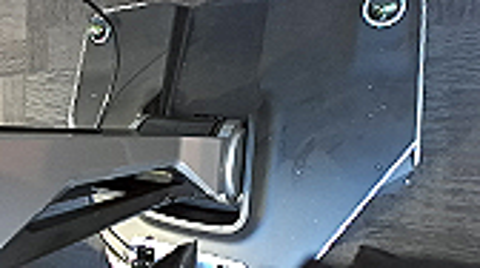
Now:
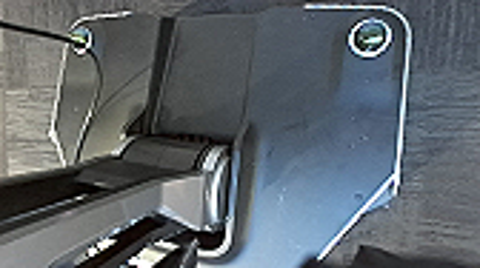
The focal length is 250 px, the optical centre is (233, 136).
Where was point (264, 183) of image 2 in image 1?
[280, 158]
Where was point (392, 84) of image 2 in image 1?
[409, 51]
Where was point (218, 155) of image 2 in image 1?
[232, 127]
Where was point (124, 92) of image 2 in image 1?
[140, 77]
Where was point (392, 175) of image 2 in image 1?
[413, 143]
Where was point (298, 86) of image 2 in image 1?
[312, 60]
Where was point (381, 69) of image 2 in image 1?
[396, 38]
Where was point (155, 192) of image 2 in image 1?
[173, 144]
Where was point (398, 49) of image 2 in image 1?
[413, 17]
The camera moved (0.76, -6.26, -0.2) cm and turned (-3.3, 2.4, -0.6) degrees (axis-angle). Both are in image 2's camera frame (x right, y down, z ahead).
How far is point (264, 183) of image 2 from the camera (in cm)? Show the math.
Match in image 1: (280, 158)
Lens distortion: small
Corrected for the turn = (280, 158) rotated by (3.3, -2.4, 0.6) degrees = (269, 144)
Disparity in y = 144 - 183 = -39 px
Pixels from centre = 144 - 136 = 8 px
Depth = (focal length * move down - pixels from centre * move ahead) / disparity = (250 * (-6.26) - 8 * (-0.2)) / (-39) = (-1565 - (-1.6)) / (-39) = -1563.4 / (-39) = 40.1 cm
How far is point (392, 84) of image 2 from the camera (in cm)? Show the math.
Match in image 1: (409, 51)
Lens distortion: small
Corrected for the turn = (409, 51) rotated by (3.3, -2.4, 0.6) degrees = (398, 39)
Disparity in y = 39 - 84 = -45 px
Pixels from centre = 39 - 136 = -97 px
Depth = (focal length * move down - pixels from centre * move ahead) / disparity = (250 * (-6.26) - (-97) * (-0.2)) / (-45) = (-1565 - 19.4) / (-45) = -1584.4 / (-45) = 35.2 cm
